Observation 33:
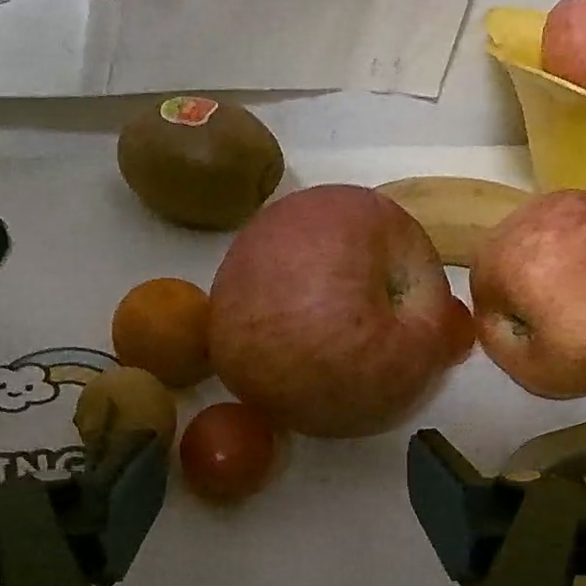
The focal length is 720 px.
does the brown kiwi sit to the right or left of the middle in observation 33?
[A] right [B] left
B
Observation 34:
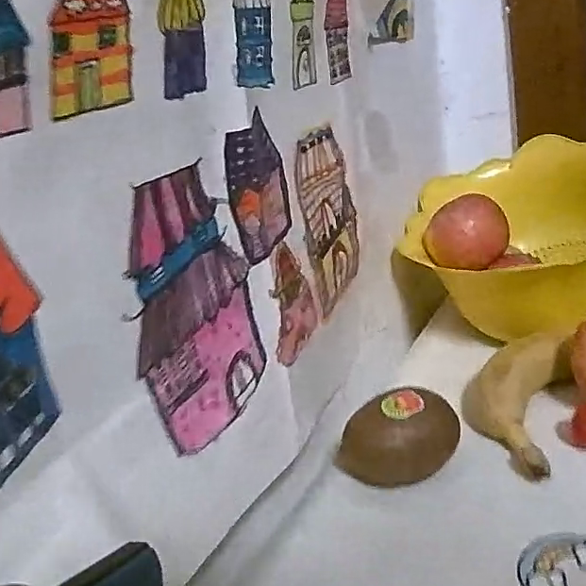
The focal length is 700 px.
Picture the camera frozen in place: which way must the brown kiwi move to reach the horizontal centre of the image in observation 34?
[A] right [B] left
B
